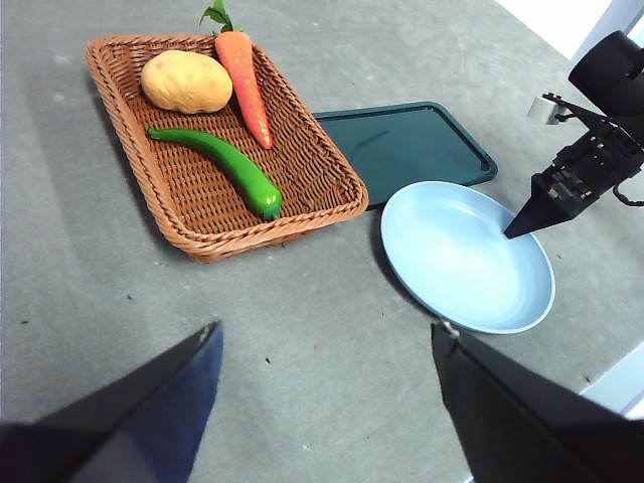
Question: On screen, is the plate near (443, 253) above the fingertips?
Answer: Yep.

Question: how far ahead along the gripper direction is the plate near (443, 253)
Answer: Roughly 14.3 in ahead of the tips.

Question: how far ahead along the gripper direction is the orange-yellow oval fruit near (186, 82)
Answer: Roughly 15.5 in ahead of the tips.

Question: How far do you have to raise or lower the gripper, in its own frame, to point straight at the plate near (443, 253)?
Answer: In gripper coordinates, the vertical correction needed to align with the plate near (443, 253) is 4.6 in down.

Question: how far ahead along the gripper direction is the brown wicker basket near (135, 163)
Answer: Roughly 10.7 in ahead of the tips.

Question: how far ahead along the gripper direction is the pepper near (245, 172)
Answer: Roughly 12.9 in ahead of the tips.

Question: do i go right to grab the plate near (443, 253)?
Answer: yep

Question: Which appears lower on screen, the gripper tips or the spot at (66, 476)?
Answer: The spot at (66, 476) is lower in the photo.

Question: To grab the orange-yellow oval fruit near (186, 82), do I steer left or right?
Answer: For the orange-yellow oval fruit near (186, 82), it's left.

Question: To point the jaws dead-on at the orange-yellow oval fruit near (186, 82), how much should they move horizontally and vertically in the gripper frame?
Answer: It's 5.8 in to the left and 2.4 in up in the gripper's frame.

